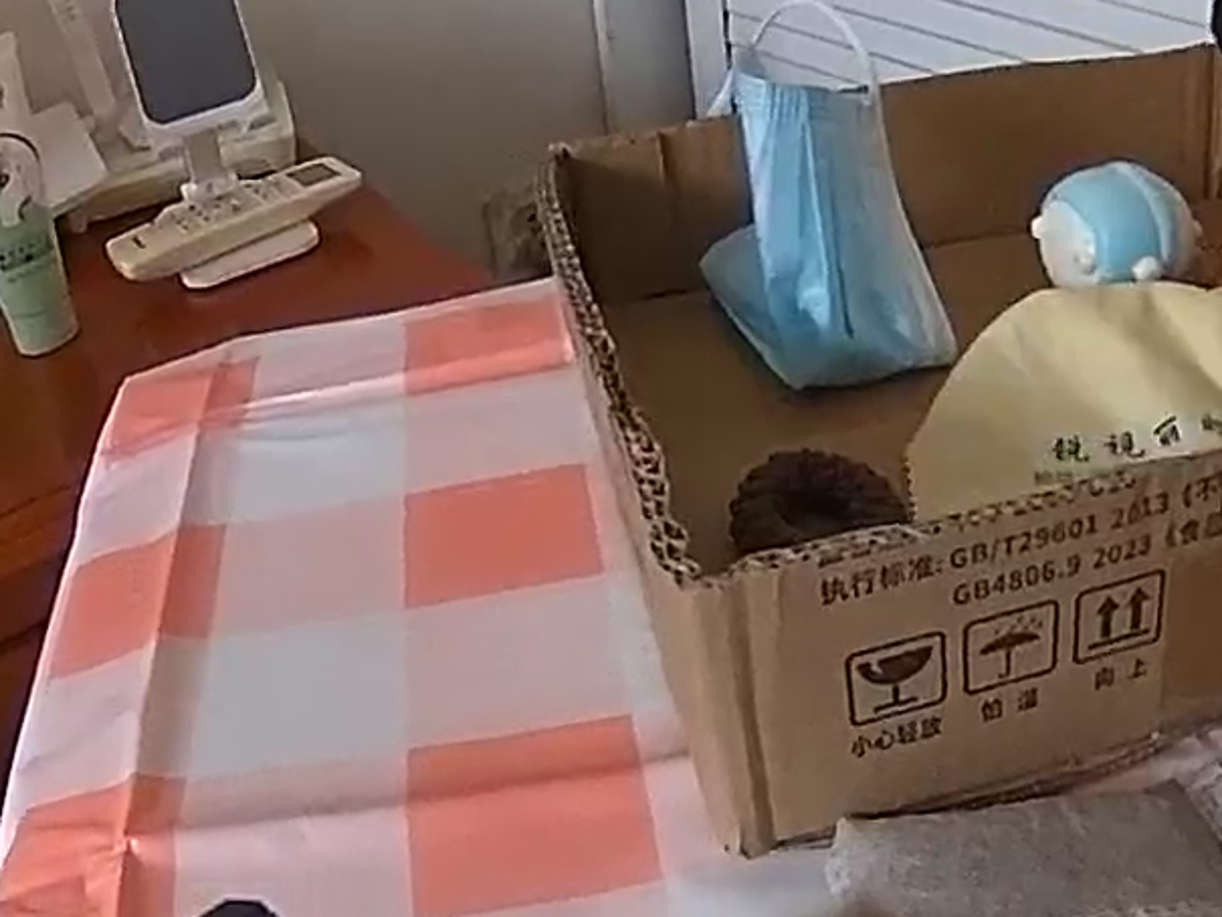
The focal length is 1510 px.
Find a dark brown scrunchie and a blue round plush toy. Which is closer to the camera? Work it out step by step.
Dark brown scrunchie: pixel (806, 475), depth ≈ 37.2 cm
Blue round plush toy: pixel (1109, 221), depth ≈ 44.1 cm
Compare the depths: 37.2 < 44.1
Closer: dark brown scrunchie
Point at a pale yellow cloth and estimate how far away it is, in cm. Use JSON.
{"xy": [1077, 384], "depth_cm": 39.9}
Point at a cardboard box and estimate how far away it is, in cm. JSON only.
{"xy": [1031, 639], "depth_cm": 29.8}
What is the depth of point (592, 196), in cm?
47.3
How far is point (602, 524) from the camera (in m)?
0.423
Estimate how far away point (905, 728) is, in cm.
30.2
